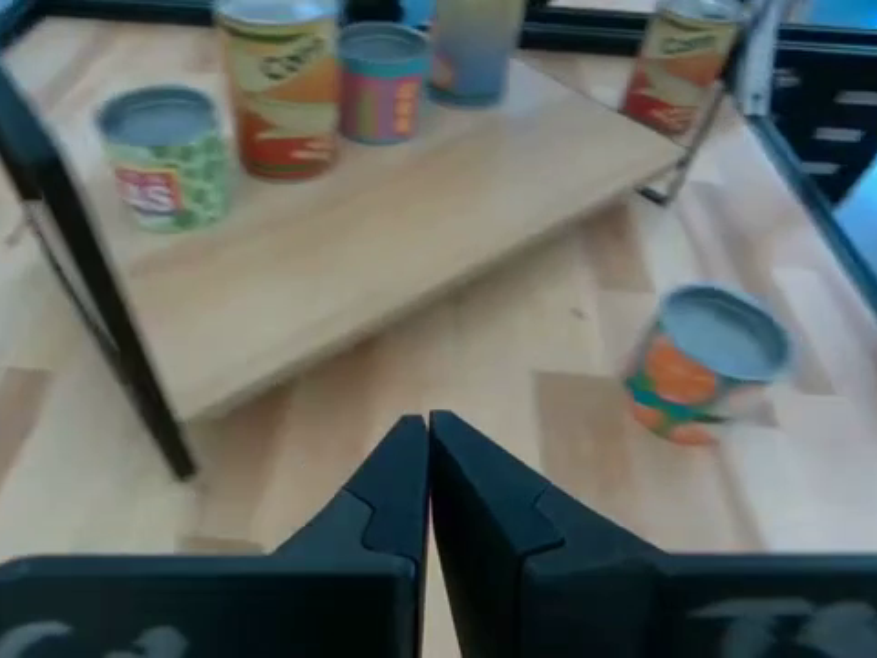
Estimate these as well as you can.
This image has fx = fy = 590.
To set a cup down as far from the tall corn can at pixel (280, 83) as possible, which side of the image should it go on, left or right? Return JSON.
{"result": "right"}
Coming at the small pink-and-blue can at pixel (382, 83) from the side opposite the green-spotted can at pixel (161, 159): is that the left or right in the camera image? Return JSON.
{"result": "right"}
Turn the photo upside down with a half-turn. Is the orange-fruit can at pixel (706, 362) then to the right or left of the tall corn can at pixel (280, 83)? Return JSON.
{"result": "left"}
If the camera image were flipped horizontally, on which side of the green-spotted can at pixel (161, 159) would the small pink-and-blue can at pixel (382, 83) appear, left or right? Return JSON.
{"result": "left"}
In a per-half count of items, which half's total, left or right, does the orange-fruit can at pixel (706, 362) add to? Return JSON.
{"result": "right"}
